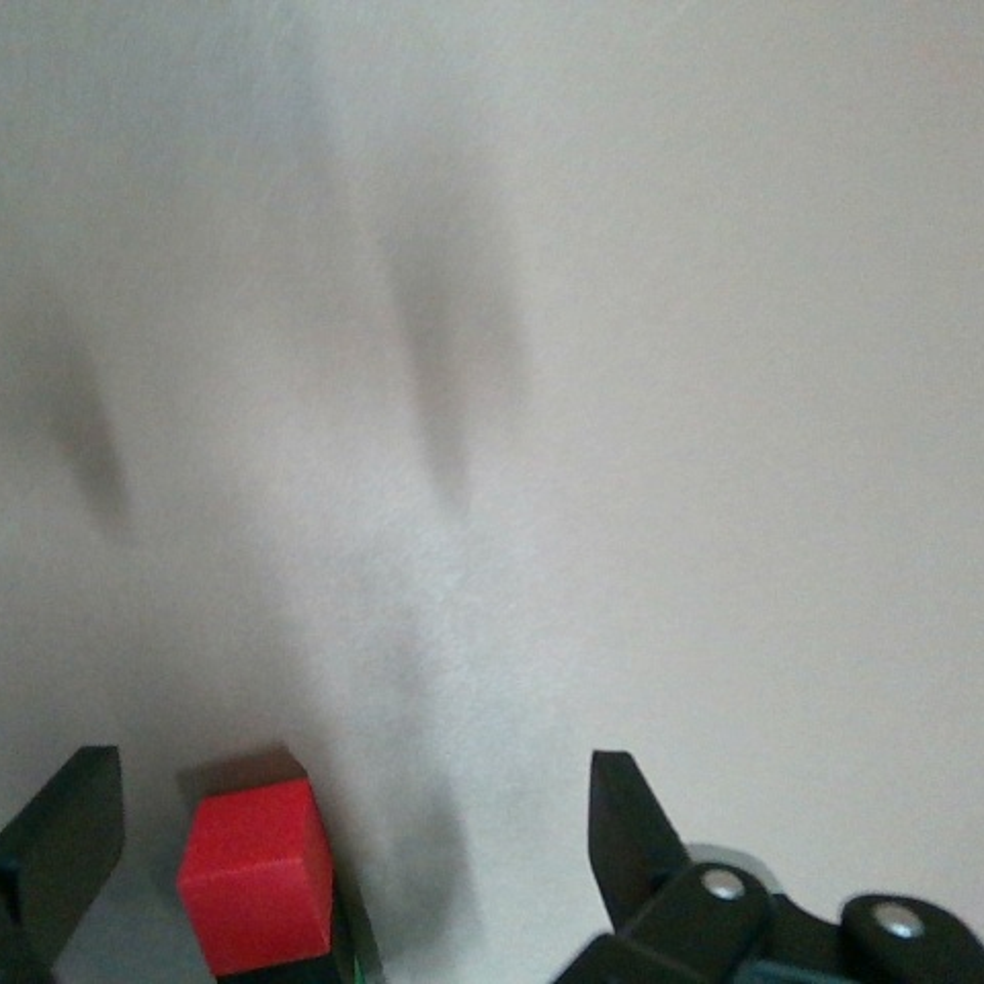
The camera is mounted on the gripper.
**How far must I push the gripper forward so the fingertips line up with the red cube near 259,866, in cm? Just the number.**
3.0

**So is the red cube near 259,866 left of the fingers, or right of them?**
left

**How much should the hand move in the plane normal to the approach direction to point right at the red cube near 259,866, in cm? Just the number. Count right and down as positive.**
-2.7, 3.2

